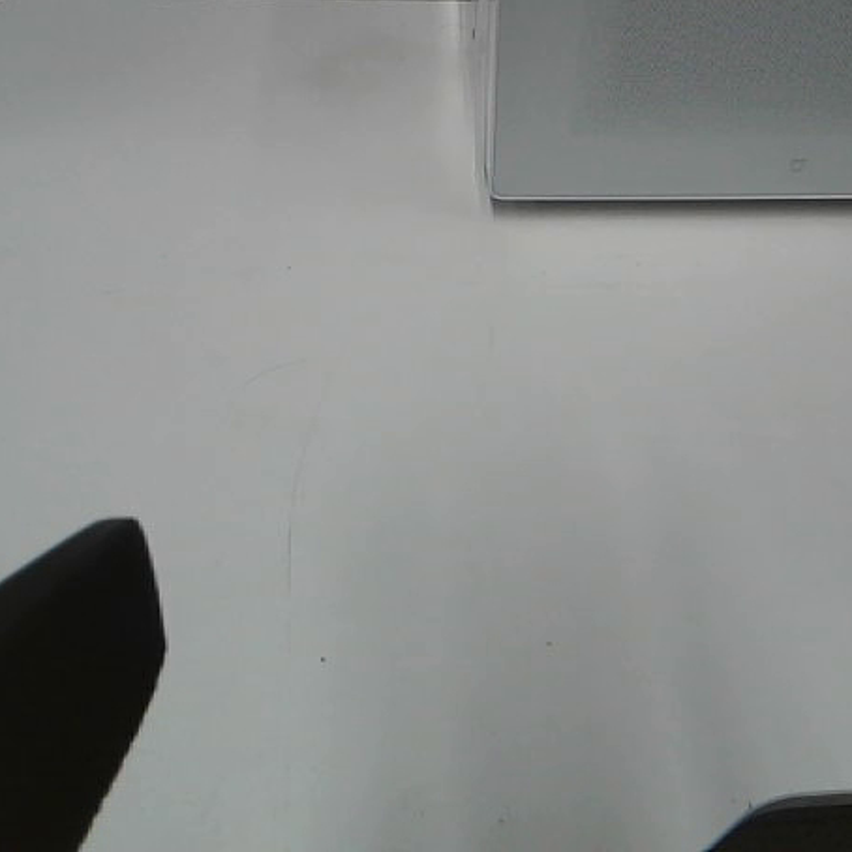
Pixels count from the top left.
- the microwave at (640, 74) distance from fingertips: 421 mm.
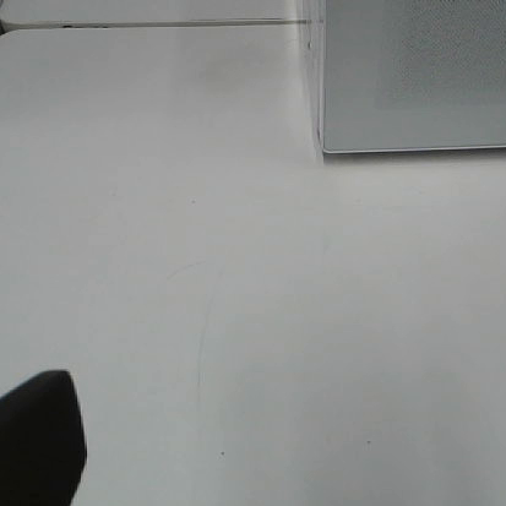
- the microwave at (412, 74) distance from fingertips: 418 mm.
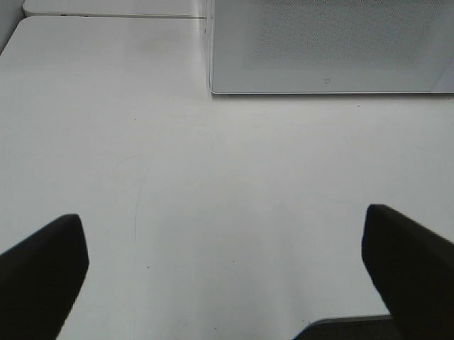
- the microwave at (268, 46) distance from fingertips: 421 mm.
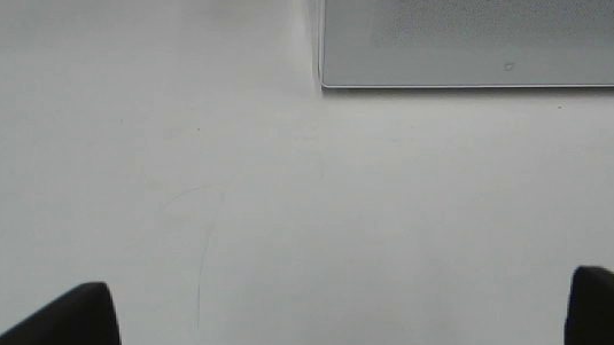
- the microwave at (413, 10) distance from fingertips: 421 mm.
